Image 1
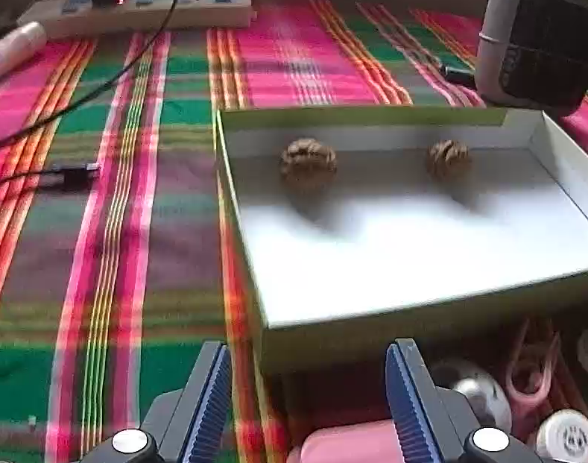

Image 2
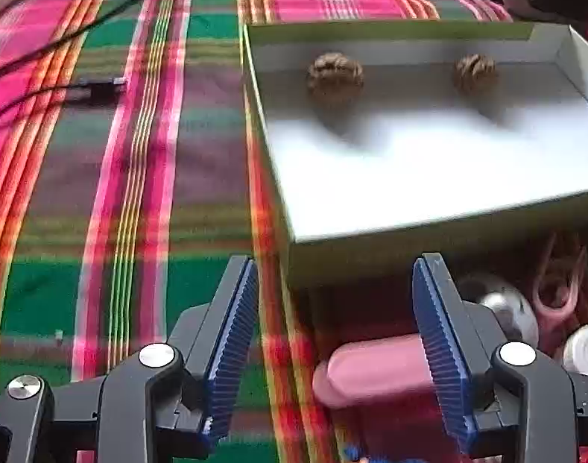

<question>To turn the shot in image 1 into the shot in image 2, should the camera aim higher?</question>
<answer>No</answer>
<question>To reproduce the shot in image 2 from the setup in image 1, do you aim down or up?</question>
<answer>Down</answer>
